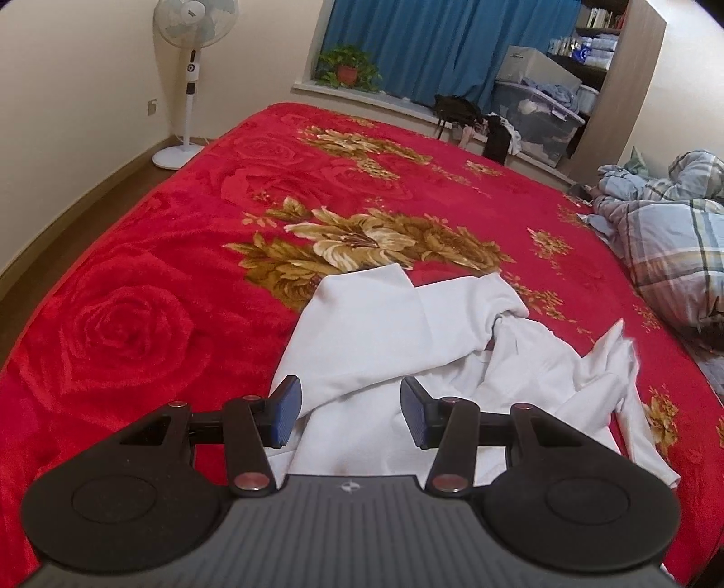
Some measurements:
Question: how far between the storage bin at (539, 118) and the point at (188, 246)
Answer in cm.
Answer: 227.5 cm

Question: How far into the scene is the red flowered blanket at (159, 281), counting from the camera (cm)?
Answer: 33.6 cm

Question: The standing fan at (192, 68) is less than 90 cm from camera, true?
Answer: no

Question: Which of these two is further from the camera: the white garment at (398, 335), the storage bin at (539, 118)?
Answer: the storage bin

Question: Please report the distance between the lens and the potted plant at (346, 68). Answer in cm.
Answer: 183.1 cm

